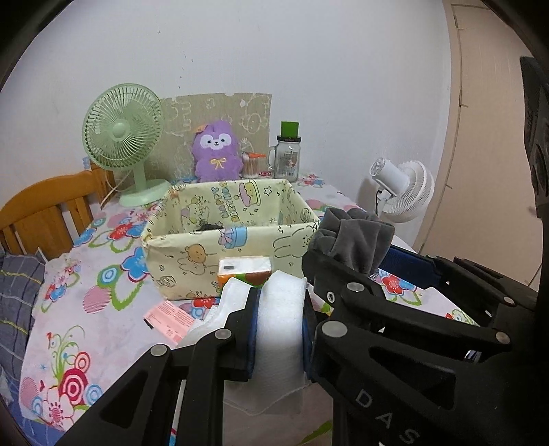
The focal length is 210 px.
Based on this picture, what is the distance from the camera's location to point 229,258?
0.673 ft

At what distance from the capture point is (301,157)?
0.739 m

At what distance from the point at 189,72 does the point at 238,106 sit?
207 millimetres

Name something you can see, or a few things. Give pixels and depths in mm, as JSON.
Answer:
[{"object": "yellow cartoon-print fabric box", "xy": [192, 254], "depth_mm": 197}, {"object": "pink slip", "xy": [168, 319], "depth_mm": 205}, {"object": "purple plush toy", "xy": [215, 151], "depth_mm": 534}, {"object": "tissue pack", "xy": [245, 271], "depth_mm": 193}]

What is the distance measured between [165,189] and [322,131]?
22.72 inches

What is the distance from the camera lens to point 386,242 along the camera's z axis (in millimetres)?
118

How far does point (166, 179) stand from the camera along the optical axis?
626 mm

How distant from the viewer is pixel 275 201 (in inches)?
13.75

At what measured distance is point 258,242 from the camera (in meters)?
0.210

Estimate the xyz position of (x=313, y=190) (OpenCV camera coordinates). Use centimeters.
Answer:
(10.3, -14.0, 58.2)

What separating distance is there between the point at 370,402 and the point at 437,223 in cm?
138.8

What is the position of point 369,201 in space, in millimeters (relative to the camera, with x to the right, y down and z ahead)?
(455, -187, 961)

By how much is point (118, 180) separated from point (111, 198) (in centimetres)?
8.3

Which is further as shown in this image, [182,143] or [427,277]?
[182,143]

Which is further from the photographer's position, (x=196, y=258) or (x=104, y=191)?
(x=104, y=191)

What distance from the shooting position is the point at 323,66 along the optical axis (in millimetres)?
555

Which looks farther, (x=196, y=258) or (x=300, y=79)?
(x=300, y=79)

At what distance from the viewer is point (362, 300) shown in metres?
0.064
